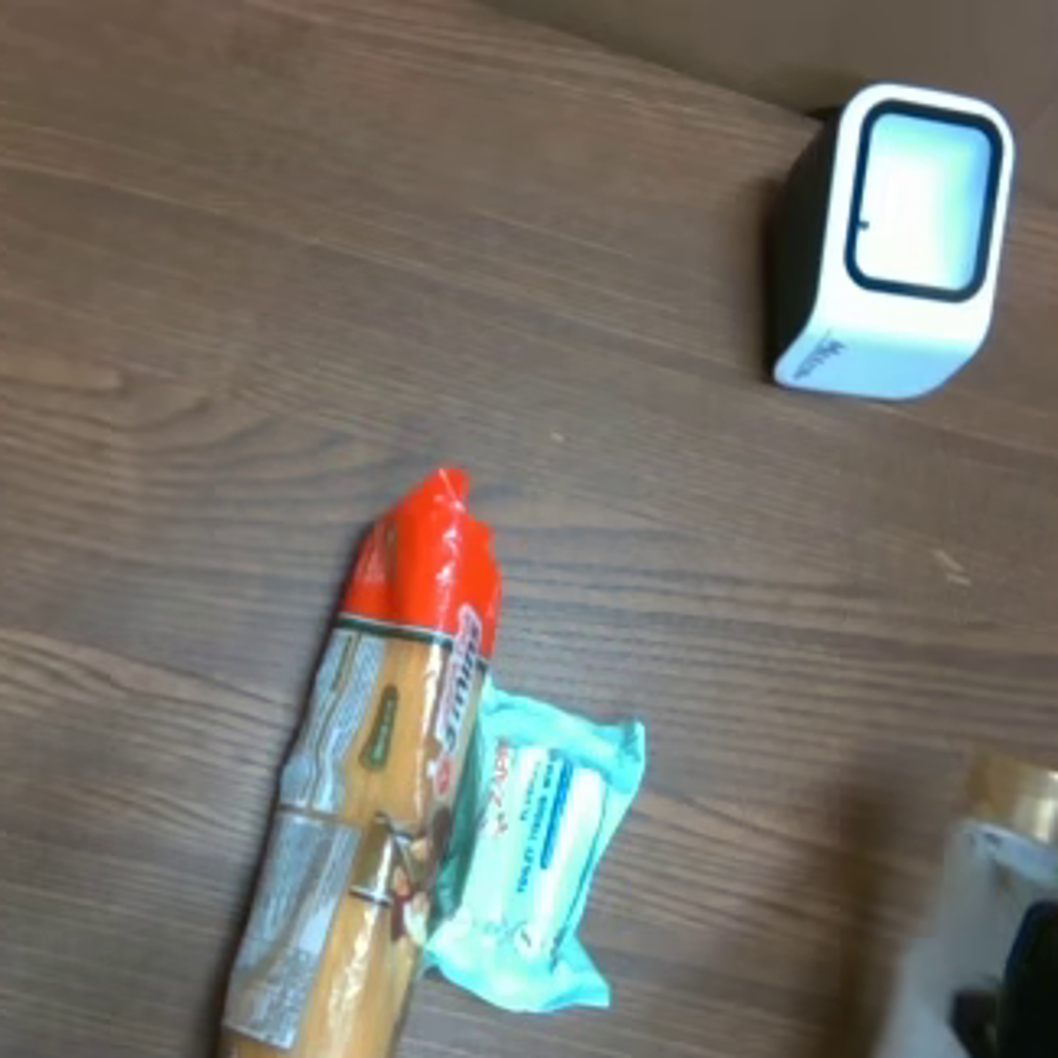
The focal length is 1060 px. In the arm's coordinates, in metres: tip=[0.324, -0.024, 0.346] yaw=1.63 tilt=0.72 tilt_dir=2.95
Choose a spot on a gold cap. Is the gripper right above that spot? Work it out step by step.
Gold cap: at (1033, 799)
Going straight down, the gripper lands at: (239, 873)
Gap right in the image ≈ 0.279 m
Gap up in the image ≈ 0.029 m
Image right, in the arm's axes = (cos(yaw), sin(yaw)) = (cos(1.63), sin(1.63)) = (-0.059, 0.998)
Image up, in the arm's axes = (-sin(yaw), cos(yaw)) = (-0.998, -0.059)
Move = gap right × image right + gap up × image up = 0.279 × (-0.059, 0.998) + 0.029 × (-0.998, -0.059) = (-0.045, 0.277) m
Target = tip + move = (0.324, -0.024) + (-0.045, 0.277) = (0.279, 0.253) m
Distance to move = √((-0.045)² + 0.277²) = 0.281 m
Lined up (within 0.02 m)? 0.281 ≥ 0.02, so no
